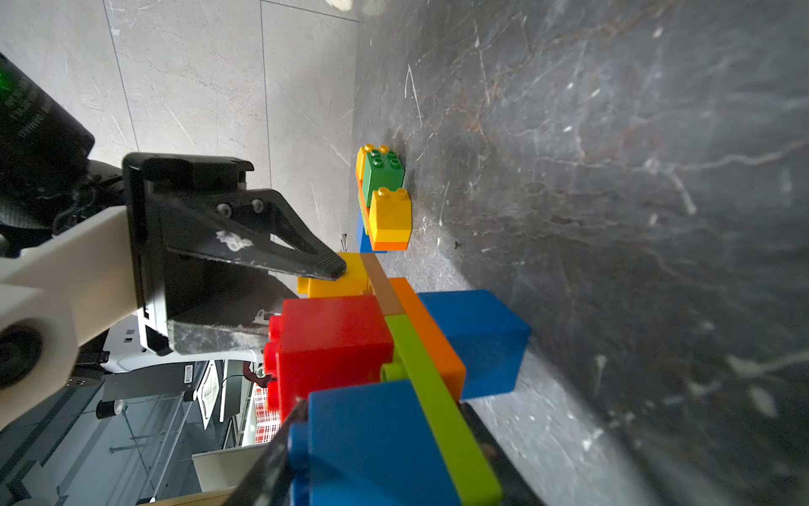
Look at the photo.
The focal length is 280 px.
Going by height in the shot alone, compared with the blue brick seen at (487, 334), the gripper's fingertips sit lower.
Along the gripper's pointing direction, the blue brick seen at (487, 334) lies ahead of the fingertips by 2 cm.
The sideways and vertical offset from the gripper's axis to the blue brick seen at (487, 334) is 4 cm right and 1 cm up.
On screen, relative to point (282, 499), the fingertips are higher.
